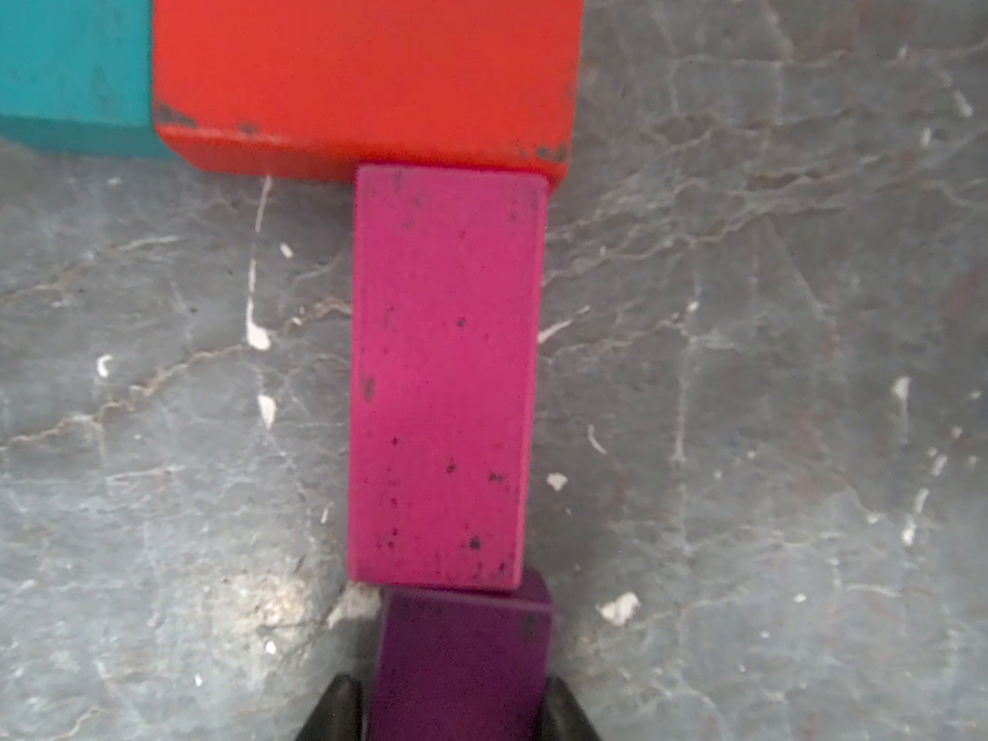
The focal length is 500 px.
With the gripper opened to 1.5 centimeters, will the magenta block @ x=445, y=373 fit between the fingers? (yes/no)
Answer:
no
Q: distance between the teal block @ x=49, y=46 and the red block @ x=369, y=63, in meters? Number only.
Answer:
0.044
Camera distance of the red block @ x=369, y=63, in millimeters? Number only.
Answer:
69
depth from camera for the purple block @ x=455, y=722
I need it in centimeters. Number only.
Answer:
8.2
